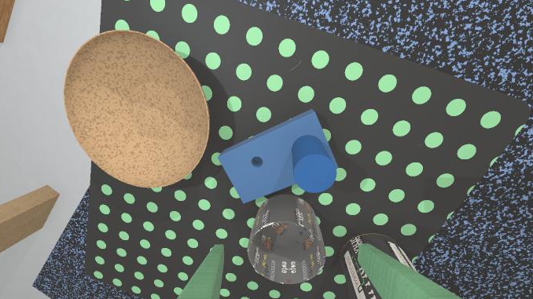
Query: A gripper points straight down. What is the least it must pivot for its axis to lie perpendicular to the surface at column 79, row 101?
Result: 56°.
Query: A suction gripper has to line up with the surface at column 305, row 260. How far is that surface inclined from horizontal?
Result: 88°.
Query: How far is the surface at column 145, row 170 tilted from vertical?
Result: 45°.
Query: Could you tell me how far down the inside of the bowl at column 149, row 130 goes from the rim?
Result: 4 cm.
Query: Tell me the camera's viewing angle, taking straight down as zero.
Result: 17°.
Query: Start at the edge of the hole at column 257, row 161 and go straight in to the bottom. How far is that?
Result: 2 cm.
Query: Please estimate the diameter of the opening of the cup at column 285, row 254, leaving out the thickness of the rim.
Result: 8 cm.
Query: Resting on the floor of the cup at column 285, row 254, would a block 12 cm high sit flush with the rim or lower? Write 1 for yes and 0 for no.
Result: 0
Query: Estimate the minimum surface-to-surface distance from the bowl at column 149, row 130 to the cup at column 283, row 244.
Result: 9 cm.
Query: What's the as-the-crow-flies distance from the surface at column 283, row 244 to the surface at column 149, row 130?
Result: 22 cm.
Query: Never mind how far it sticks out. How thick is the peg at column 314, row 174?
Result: 3 cm.
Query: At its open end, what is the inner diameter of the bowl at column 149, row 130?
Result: 15 cm.
